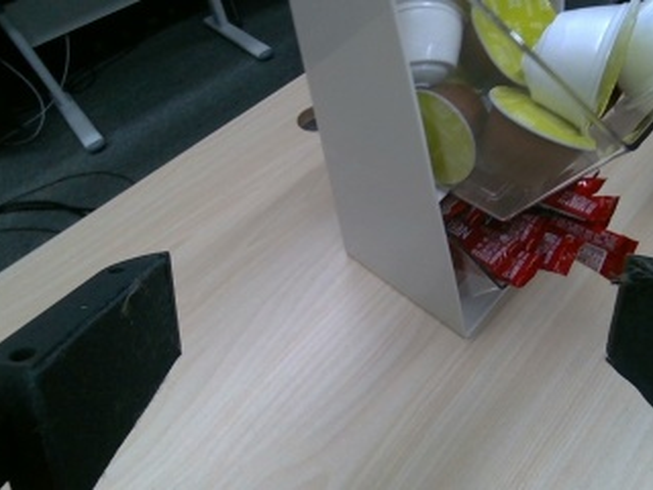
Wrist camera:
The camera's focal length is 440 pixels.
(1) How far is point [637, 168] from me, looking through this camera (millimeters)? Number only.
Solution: 396
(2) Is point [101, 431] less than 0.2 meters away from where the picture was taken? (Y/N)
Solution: Y
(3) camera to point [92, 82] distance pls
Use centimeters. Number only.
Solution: 199.3
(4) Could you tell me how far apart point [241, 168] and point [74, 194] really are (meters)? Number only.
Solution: 1.295
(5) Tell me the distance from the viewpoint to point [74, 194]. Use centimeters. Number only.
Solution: 153.7
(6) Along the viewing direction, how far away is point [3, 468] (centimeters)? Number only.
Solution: 5.8
